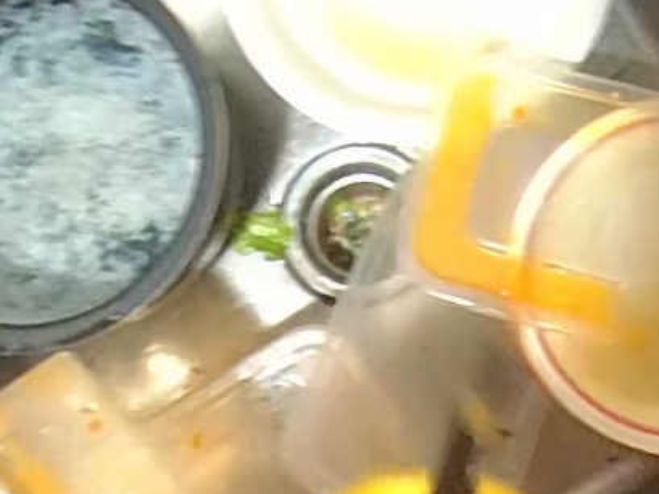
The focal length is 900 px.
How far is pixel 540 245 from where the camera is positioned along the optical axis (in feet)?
1.65

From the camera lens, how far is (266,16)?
594mm

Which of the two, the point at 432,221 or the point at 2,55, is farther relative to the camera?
the point at 2,55

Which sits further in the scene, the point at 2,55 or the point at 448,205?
the point at 2,55

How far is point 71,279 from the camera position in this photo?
618 mm

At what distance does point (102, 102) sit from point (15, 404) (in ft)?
0.81

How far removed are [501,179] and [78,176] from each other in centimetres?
29.8

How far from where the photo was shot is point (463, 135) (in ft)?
1.67

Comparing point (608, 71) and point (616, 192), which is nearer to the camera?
point (616, 192)

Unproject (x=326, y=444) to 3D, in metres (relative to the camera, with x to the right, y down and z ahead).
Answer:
(-0.001, 0.113, 0.524)

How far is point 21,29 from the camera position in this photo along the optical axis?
2.052 feet

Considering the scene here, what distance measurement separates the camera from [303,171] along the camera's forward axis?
0.64m

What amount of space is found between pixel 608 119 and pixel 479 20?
0.15m

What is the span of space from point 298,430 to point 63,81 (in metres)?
0.29

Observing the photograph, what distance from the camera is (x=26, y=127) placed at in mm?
639

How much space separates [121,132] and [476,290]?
276 mm

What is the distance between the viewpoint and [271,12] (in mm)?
594

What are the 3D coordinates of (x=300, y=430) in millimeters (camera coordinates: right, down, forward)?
(-16, 104, 518)

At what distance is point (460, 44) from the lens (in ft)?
1.99

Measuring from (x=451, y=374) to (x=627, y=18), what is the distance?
27.0 cm

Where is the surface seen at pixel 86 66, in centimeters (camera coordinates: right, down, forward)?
(-16.3, -12.3, 63.4)
